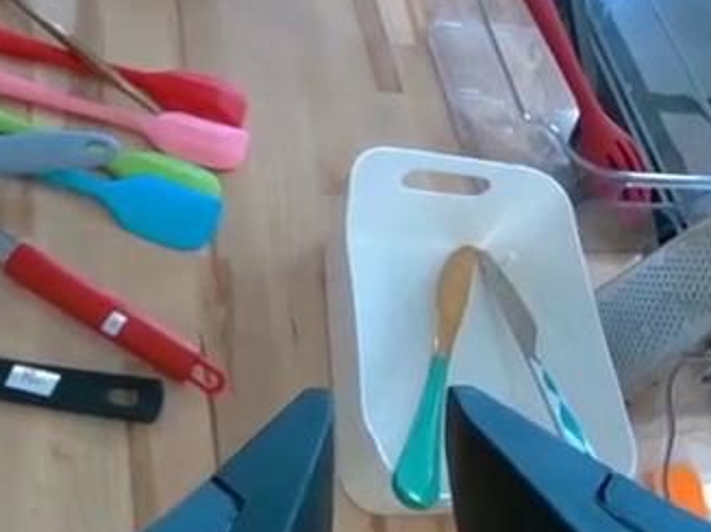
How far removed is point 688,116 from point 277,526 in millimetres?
2288

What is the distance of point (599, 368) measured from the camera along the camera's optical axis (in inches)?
14.91

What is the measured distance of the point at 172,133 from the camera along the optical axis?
45.6 centimetres

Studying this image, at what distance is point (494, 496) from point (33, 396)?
318 mm

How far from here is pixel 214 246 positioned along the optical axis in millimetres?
431

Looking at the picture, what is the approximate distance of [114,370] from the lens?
37.0 centimetres

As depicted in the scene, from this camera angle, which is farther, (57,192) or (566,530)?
(57,192)

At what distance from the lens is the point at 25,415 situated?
346 millimetres

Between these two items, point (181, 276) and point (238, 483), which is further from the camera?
point (181, 276)

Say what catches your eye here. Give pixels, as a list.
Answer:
- white dish (372, 309)

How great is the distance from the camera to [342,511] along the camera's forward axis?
14.66 inches

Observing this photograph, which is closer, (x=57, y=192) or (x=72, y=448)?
(x=72, y=448)

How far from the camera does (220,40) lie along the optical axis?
1.706 feet

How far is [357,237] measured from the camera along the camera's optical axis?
0.44 metres

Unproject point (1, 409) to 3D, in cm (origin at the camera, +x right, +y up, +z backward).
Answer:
(-17.6, -7.1, -34.3)

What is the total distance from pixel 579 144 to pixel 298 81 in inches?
8.34

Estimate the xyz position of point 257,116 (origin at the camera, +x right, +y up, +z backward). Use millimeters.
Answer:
(-68, 103, -495)

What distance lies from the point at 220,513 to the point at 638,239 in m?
0.53
